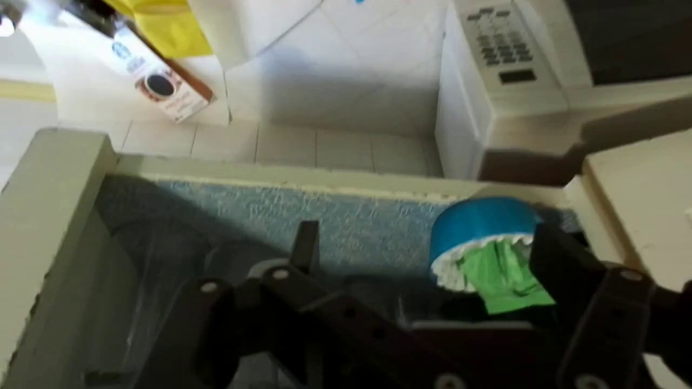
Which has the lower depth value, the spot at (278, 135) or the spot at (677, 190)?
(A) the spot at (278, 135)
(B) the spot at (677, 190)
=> (B)
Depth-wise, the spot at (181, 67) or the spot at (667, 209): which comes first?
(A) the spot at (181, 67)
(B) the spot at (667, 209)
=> (B)
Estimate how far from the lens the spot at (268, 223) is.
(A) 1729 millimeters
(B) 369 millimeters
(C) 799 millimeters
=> (B)
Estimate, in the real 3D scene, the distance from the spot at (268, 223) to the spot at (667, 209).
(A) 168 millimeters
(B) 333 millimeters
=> (B)
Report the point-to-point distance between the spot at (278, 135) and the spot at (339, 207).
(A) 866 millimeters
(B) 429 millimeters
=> (B)
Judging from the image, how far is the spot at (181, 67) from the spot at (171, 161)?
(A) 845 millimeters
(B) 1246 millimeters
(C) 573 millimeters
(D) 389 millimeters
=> (D)
